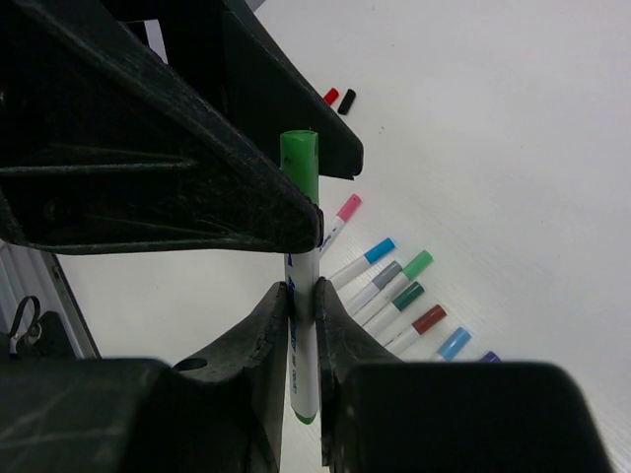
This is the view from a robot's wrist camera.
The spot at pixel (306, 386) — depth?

0.152m.

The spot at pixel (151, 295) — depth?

0.468m.

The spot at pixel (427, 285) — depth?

0.354m.

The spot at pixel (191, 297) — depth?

0.444m.

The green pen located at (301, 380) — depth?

0.150m.

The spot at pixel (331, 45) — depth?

0.507m.

